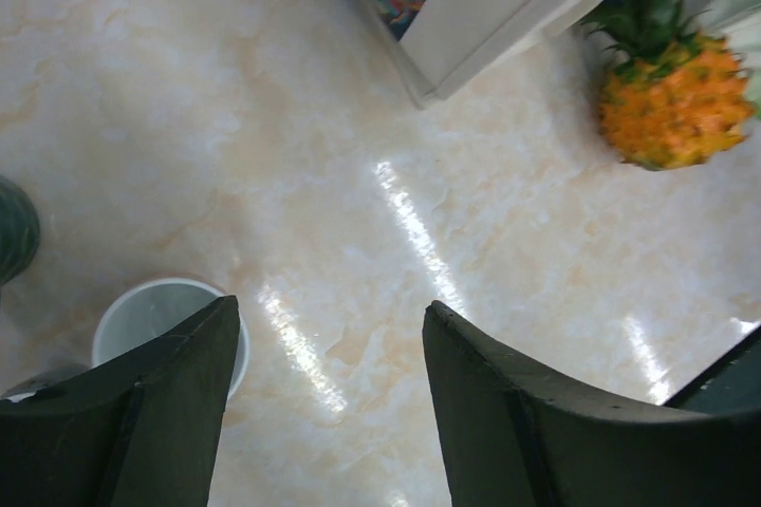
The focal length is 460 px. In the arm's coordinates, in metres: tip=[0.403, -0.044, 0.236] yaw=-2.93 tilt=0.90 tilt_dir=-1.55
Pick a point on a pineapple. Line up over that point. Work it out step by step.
Pineapple: at (675, 106)
Spot straight below the gripper: (264, 280)
Gap right in the picture ≈ 0.307 m
Gap up in the picture ≈ 0.135 m
Picture right, in the arm's axes = (cos(yaw), sin(yaw)) = (cos(-2.93), sin(-2.93)) = (-0.978, -0.210)
Picture up, in the arm's axes = (-sin(yaw), cos(yaw)) = (0.210, -0.978)
Move = gap right × picture right + gap up × picture up = 0.307 × (-0.978, -0.210) + 0.135 × (0.210, -0.978) = (-0.272, -0.197) m
Target = tip + move = (0.403, -0.044) + (-0.272, -0.197) = (0.131, -0.241) m
Length of the move = √((-0.272)² + (-0.197)²) = 0.336 m
Lined up already (within 0.02 m)? 0.336 ≥ 0.02, so no
